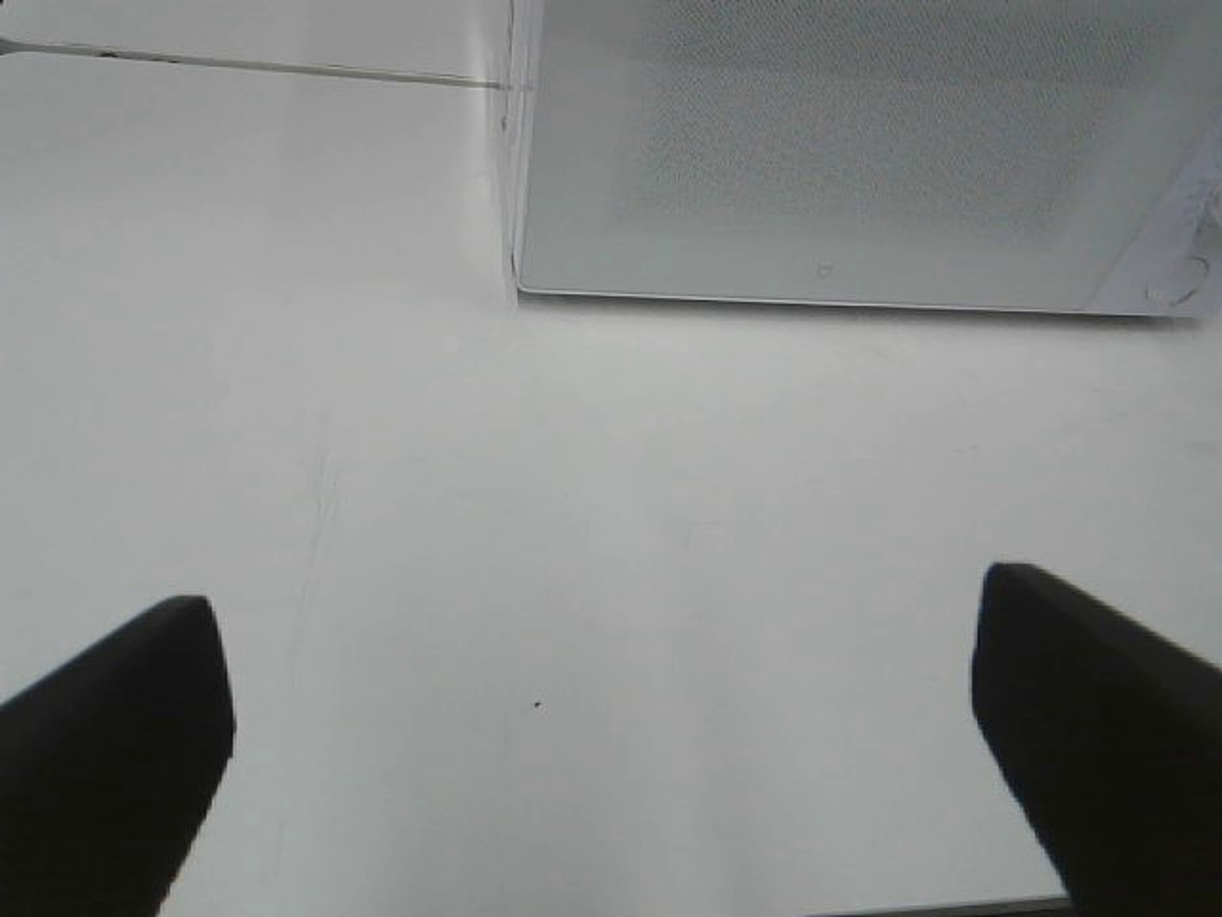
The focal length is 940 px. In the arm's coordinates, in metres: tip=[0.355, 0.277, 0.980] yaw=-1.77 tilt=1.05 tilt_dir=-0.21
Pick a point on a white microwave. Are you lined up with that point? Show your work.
White microwave: pixel (862, 153)
Where the gripper would land if lowered vertically: below the picture
Offset right in the picture ~ 0.121 m
Offset up in the picture ~ 0.309 m
Picture right, in the arm's axes = (cos(yaw), sin(yaw)) = (cos(-1.77), sin(-1.77)) = (-0.198, -0.980)
Picture up, in the arm's axes = (-sin(yaw), cos(yaw)) = (0.980, -0.198)
Move = offset right * picture right + offset up * picture up = 0.121 * (-0.198, -0.980) + 0.309 * (0.980, -0.198) = (0.279, -0.180) m
New position = tip + move = (0.355, 0.277) + (0.279, -0.180) = (0.634, 0.097) m
Distance to move = sqrt(0.279**2 + (-0.180)**2) = 0.332 m
Lined up (within 0.02 m)? 0.332 >= 0.02, so no
